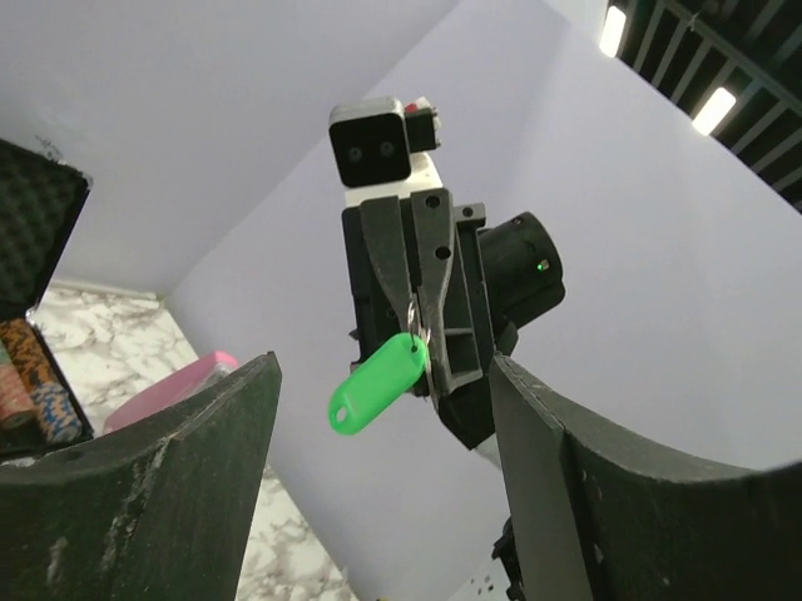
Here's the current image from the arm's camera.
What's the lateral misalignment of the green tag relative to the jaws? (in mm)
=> right 3
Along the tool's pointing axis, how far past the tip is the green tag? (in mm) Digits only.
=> 8
